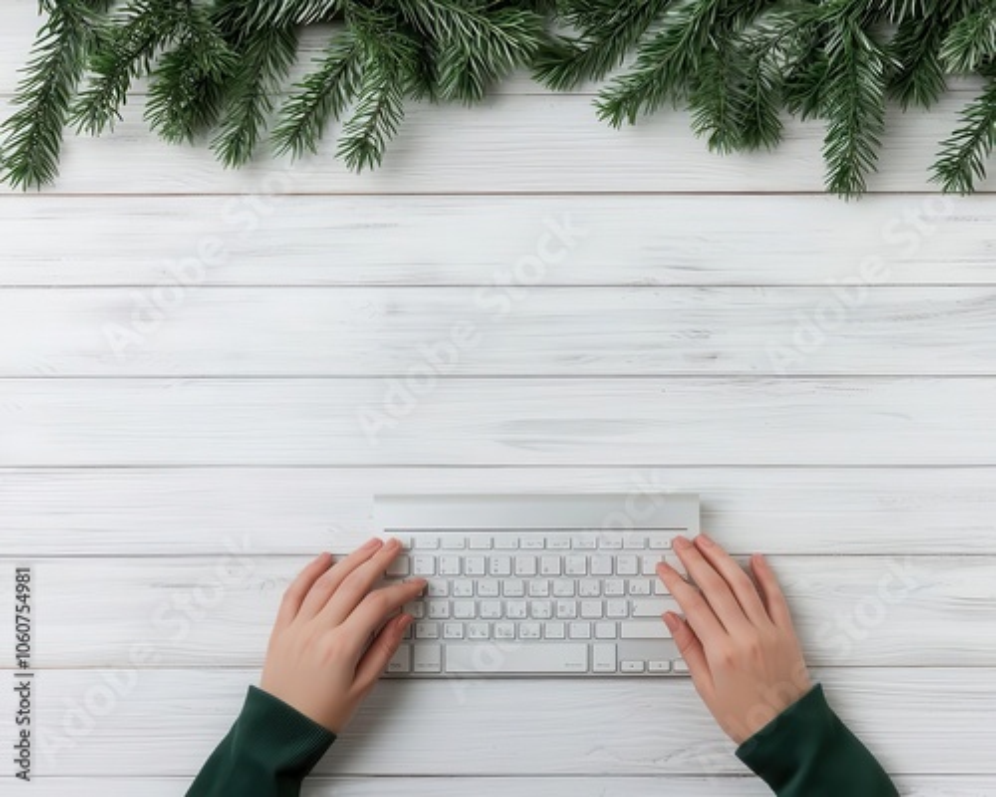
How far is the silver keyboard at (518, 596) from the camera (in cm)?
93.1
